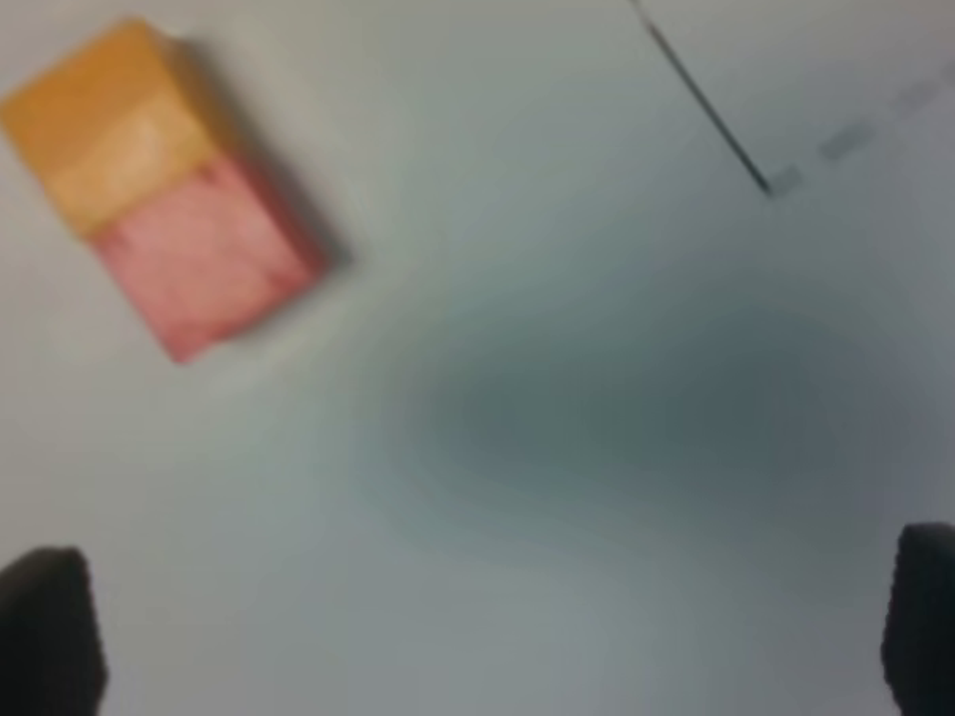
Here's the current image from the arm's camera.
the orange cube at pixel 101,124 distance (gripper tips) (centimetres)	16
